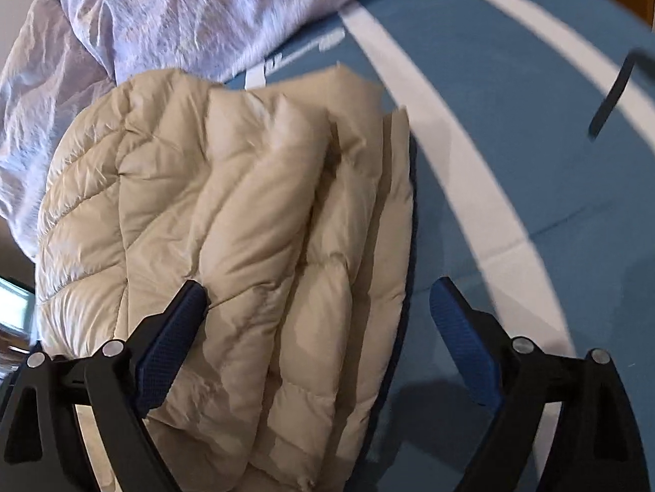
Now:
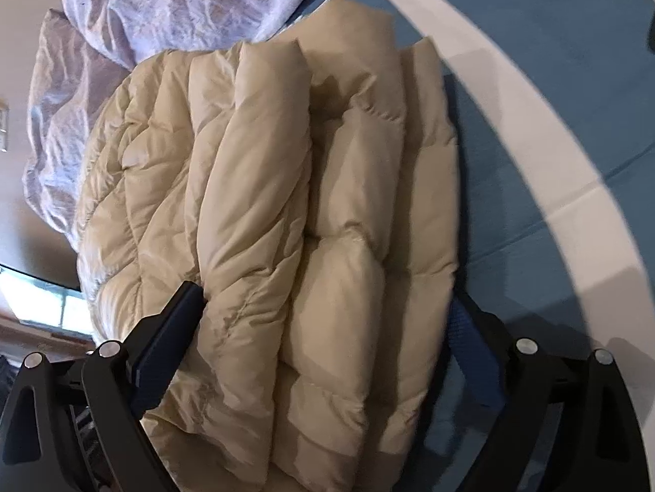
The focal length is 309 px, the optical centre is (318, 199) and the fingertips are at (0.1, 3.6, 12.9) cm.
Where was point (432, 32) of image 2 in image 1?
[404, 101]
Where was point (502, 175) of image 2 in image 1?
[444, 227]
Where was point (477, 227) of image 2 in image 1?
[420, 268]
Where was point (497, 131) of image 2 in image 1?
[444, 191]
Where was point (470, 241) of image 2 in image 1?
[414, 278]
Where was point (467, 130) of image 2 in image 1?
[420, 188]
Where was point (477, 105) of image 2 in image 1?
[431, 167]
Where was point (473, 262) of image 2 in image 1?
[415, 295]
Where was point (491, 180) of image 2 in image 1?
[435, 231]
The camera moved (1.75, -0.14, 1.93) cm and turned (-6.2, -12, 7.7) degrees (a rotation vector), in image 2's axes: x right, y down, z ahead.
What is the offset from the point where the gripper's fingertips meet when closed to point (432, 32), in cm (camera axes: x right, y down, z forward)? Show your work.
Match in image 1: (404, 101)
Lens distortion: too large to triangulate
Estimated depth ~ 15.7 cm
Right of the camera ~ 6.8 cm
Down from the camera ~ -10.0 cm
From the fingertips = (right, down, depth) - fingertips = (6.8, -10.0, 15.7) - (0.1, 3.6, 12.9) = (6.7, -13.6, 2.8) cm
If I closed now, would that point be between the fingertips? no
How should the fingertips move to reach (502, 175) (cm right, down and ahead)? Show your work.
Match in image 1: (444, 227)
Lens distortion: too large to triangulate
Estimated depth ~ 11.1 cm
Right of the camera ~ 7.6 cm
Down from the camera ~ -1.0 cm
From the fingertips = (right, down, depth) - fingertips = (7.6, -1.0, 11.1) - (0.1, 3.6, 12.9) = (7.5, -4.6, -1.8) cm
If I closed now, would that point be between the fingertips? no
